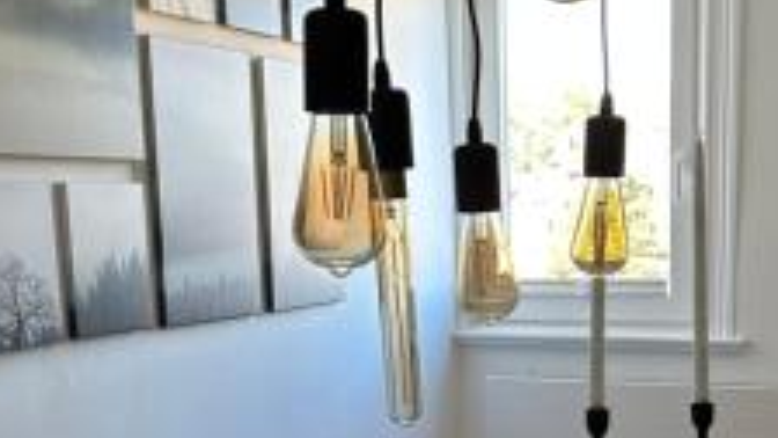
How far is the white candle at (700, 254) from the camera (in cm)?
160.4
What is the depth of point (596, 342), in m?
1.632
